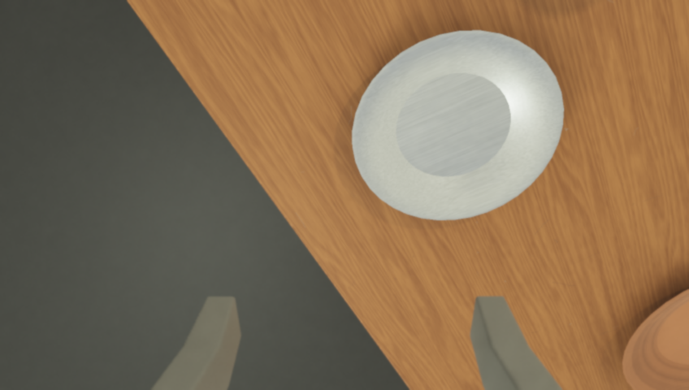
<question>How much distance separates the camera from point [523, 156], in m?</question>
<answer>0.409 m</answer>
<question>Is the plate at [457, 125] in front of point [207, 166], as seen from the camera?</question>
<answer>Yes</answer>
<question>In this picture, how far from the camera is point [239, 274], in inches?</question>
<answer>51.6 in</answer>
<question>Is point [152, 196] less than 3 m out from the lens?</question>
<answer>Yes</answer>
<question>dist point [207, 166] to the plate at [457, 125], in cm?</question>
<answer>82.8 cm</answer>
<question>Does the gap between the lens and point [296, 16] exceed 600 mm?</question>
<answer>No</answer>
